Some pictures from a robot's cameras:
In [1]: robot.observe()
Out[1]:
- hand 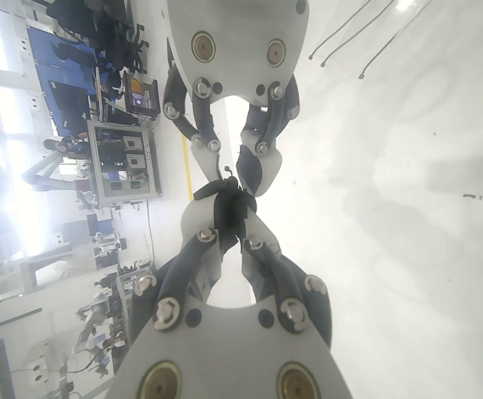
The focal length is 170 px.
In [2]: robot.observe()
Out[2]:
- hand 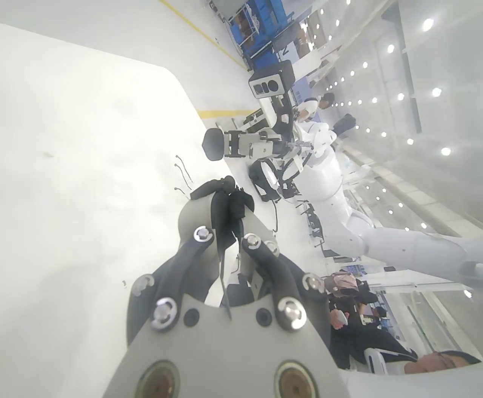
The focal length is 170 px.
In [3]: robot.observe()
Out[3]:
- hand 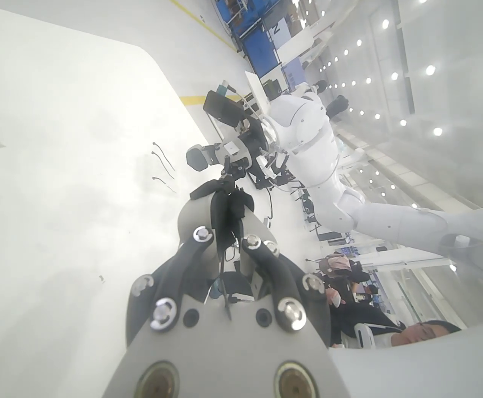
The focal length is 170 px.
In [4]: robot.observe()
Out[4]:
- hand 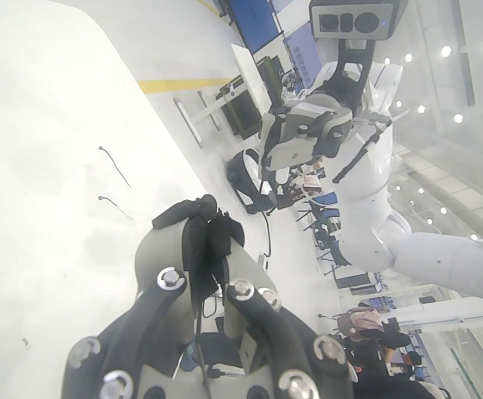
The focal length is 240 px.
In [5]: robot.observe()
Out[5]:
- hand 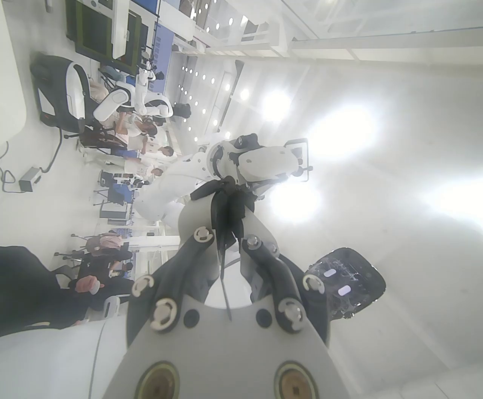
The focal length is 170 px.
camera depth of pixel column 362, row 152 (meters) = 3.510
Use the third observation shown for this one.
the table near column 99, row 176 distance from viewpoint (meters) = 0.280
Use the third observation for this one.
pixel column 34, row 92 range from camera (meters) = 0.240
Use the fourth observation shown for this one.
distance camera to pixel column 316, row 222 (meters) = 4.955
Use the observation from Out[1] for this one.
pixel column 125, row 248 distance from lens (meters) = 4.317
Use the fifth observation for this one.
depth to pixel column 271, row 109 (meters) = 5.171
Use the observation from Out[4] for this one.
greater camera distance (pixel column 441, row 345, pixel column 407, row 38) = pixel column 407, row 38
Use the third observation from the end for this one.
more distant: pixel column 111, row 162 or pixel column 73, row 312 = pixel column 111, row 162
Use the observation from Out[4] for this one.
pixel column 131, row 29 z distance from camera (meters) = 2.126
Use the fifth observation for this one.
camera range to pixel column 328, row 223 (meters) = 3.877
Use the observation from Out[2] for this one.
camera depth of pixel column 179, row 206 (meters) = 0.401
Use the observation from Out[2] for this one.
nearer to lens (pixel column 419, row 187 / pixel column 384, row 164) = pixel column 419, row 187
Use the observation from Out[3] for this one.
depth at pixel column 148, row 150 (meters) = 0.388
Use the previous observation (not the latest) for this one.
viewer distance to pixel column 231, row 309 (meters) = 0.083
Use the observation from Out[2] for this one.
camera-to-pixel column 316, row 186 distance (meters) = 0.407
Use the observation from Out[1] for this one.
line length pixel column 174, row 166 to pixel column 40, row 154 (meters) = 2.717
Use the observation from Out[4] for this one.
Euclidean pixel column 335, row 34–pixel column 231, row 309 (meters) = 0.249
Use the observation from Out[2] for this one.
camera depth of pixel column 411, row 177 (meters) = 4.719
